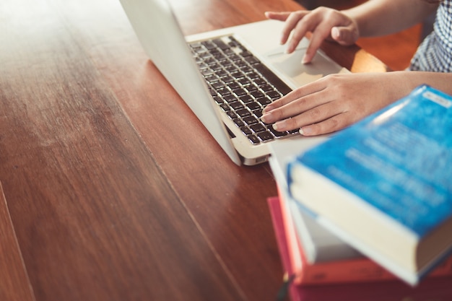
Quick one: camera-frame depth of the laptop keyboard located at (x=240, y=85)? 105.5 centimeters
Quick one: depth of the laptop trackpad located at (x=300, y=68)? 109.7 centimeters
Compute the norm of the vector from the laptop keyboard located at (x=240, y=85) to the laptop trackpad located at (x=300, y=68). 9.3 centimeters
